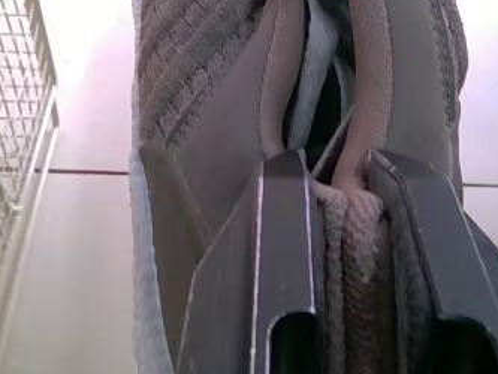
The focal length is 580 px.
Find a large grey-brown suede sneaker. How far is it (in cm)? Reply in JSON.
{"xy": [299, 26], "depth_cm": 11.2}
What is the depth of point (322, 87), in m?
0.113
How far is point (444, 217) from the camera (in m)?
0.071
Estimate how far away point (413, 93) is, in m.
0.103
